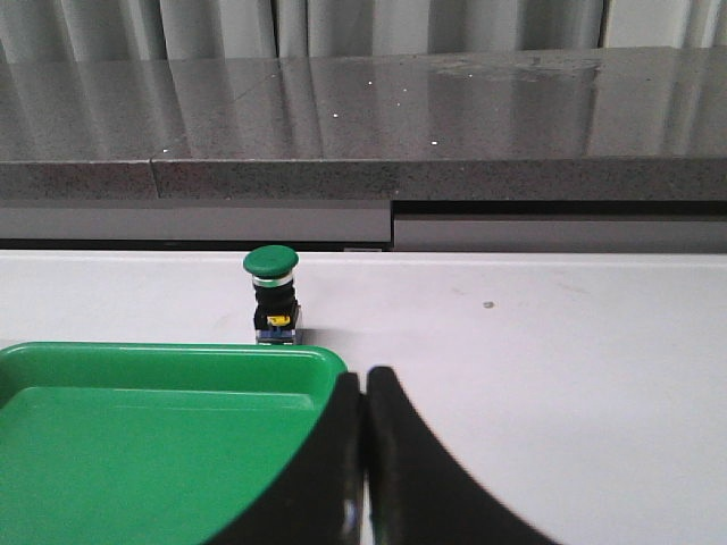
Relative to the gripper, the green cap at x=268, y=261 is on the left.
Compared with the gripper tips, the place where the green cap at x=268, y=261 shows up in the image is higher.
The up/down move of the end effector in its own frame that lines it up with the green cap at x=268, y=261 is 0.067 m down.
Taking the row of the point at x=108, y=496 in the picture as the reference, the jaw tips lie above it.
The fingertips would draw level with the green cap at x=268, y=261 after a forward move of 0.265 m.
